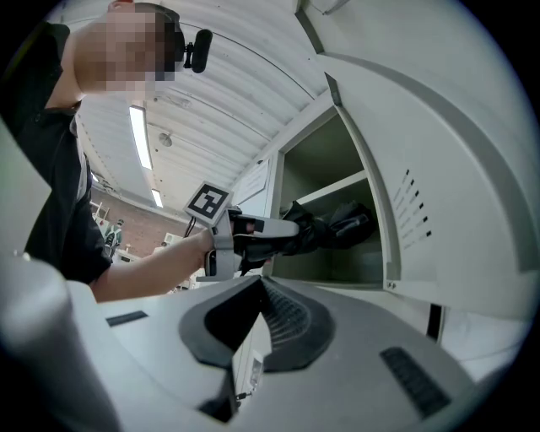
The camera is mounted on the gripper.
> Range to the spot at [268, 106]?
115.9 centimeters
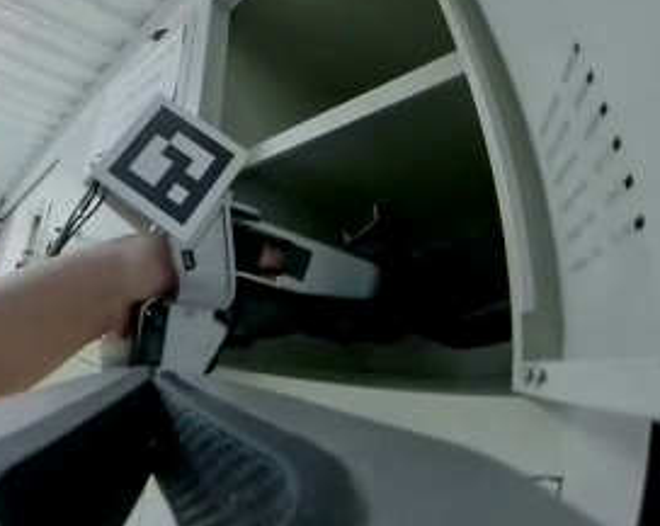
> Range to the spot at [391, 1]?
40.3 centimeters
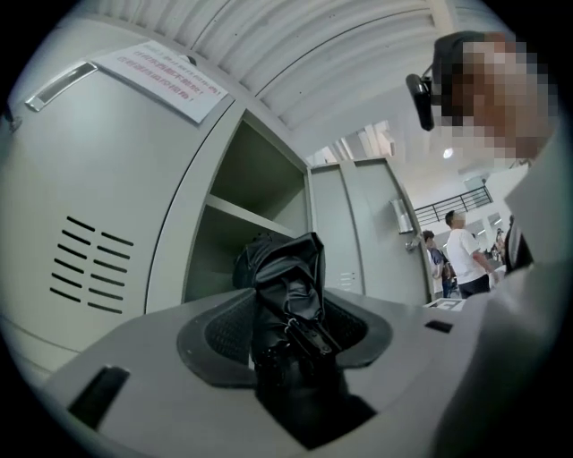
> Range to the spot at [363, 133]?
332.2 centimeters
